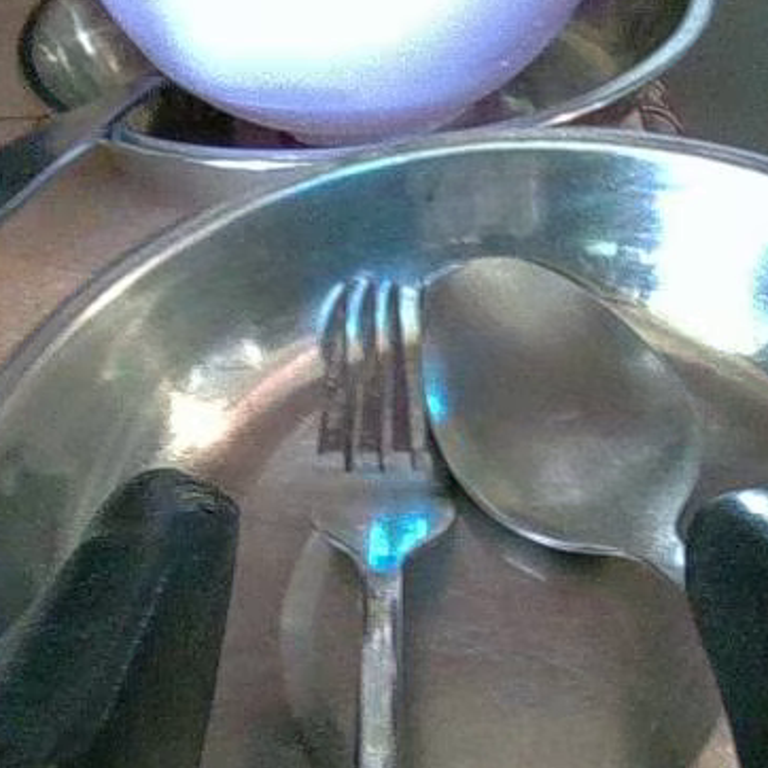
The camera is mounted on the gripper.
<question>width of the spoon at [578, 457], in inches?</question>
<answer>1.9 in.</answer>
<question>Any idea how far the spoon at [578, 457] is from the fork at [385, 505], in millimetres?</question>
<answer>34 mm.</answer>
